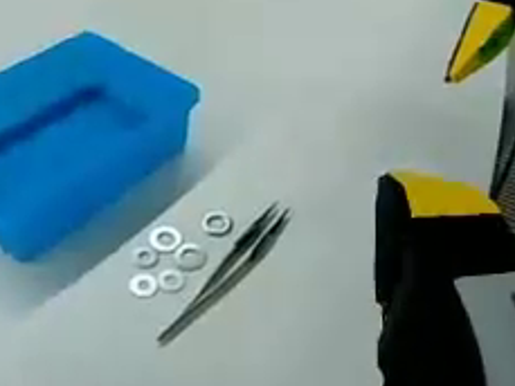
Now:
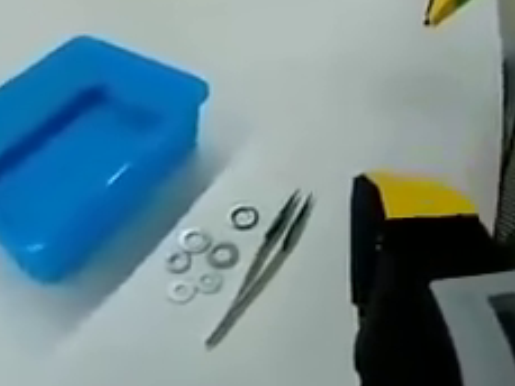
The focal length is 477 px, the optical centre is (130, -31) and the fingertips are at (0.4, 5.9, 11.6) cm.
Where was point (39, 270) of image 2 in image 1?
[14, 249]
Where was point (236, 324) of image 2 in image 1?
[194, 324]
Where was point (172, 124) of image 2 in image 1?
[161, 125]
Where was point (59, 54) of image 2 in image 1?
[63, 47]
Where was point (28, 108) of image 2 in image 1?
[27, 95]
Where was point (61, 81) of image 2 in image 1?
[62, 73]
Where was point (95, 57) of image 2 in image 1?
[97, 53]
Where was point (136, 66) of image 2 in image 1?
[133, 65]
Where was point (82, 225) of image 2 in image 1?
[61, 211]
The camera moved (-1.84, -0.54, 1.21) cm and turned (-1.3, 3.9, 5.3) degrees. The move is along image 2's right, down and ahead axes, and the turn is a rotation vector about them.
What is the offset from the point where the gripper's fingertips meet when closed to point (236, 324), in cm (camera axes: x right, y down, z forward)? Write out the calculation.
In image 1: (194, 324)
Lens distortion: too large to triangulate
Depth by eye ≈ 19.6 cm
Right of the camera ≈ 5.7 cm
Down from the camera ≈ 18.9 cm
From the fingertips = (right, down, depth) − fingertips = (5.7, 18.9, 19.6) − (0.4, 5.9, 11.6) = (5.3, 13.0, 8.0) cm
If I closed now, would that point be between the fingertips? no
